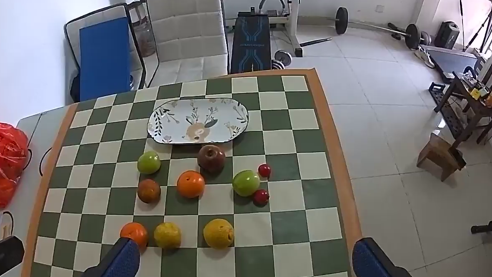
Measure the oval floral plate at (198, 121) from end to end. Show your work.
Actual size ≈ 28.3 cm
Edges: (147, 123), (248, 119)
Size in the image = √((248 - 147)² + (123 - 119)²) = 101 px
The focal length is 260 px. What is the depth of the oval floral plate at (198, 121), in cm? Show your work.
Depth = focal length · actual size / size in the image = 260 · 28.3 / 101 = 72.9 cm
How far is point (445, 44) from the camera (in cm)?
214.3
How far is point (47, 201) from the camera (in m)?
0.58
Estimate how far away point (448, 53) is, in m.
2.09
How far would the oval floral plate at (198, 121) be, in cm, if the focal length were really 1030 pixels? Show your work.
Depth = focal length · actual size / size in the image = 1030 · 28.3 / 101 = 288.6 cm
